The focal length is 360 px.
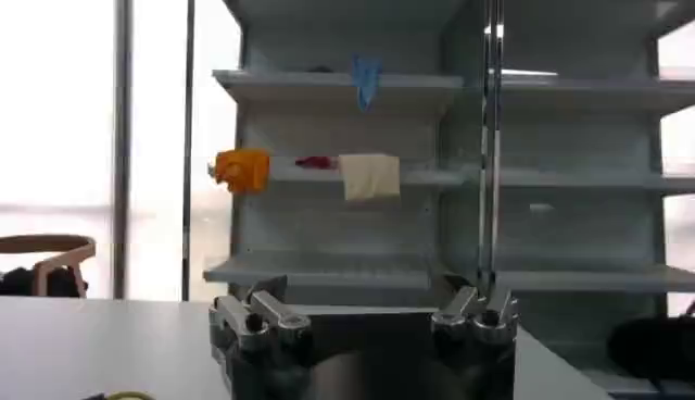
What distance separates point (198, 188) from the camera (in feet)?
5.970

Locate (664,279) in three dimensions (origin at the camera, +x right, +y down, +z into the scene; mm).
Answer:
(1114, 259, 1270)

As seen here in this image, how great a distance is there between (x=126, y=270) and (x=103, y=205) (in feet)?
1.189

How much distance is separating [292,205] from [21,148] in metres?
1.562

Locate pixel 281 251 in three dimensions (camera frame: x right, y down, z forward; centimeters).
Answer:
(-30.8, 19.6, 158.4)

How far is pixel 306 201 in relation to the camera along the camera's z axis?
62.96 inches

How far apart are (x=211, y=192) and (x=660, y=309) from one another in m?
2.161

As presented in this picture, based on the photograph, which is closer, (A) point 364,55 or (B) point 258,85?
(B) point 258,85

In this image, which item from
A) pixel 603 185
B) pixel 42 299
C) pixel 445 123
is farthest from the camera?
pixel 445 123

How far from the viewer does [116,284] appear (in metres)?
1.863

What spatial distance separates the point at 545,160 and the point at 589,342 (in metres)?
0.813

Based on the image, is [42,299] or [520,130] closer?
[42,299]

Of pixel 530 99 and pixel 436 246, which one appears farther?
pixel 436 246

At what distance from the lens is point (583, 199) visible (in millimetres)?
1572

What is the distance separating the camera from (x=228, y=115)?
1.792 meters

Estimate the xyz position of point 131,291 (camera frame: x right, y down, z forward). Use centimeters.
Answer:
(-115.2, 44.3, 186.9)

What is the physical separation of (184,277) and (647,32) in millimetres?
2104

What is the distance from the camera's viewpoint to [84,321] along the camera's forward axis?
0.595m

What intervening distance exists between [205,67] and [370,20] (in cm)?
87.2

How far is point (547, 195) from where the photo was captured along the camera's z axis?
1.564 metres

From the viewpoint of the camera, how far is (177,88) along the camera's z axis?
1.846 meters

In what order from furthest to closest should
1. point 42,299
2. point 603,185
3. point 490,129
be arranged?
point 603,185
point 490,129
point 42,299

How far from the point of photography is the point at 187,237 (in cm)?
115.6
